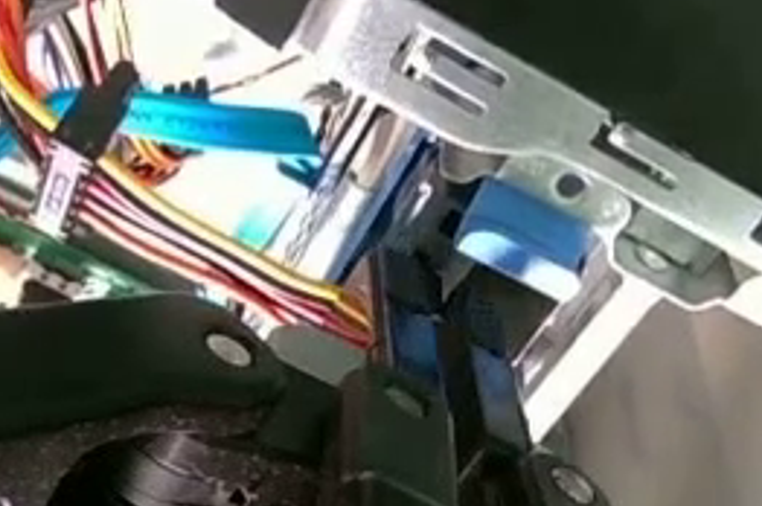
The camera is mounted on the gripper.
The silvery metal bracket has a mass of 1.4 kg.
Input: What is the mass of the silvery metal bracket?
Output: 1.4 kg
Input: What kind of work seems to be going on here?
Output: Working on the inside of an electronic device
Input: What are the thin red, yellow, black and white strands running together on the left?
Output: They are a bundle of electrical wires.
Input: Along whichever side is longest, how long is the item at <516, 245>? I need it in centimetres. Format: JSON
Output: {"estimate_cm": 1.7}
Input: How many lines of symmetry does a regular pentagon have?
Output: A regular pentagon has five lines of symmetry.
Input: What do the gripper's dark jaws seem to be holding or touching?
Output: It's hard to tell, but they're close to the wires and a blue part
